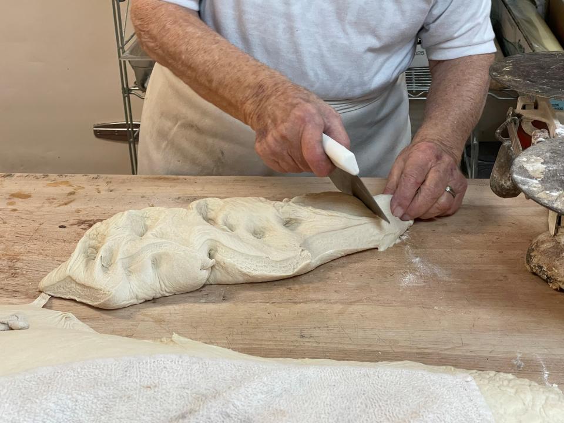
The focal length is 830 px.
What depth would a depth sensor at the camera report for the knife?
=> 1092 mm
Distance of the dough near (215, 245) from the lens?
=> 1079 mm
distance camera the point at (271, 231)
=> 1121 mm
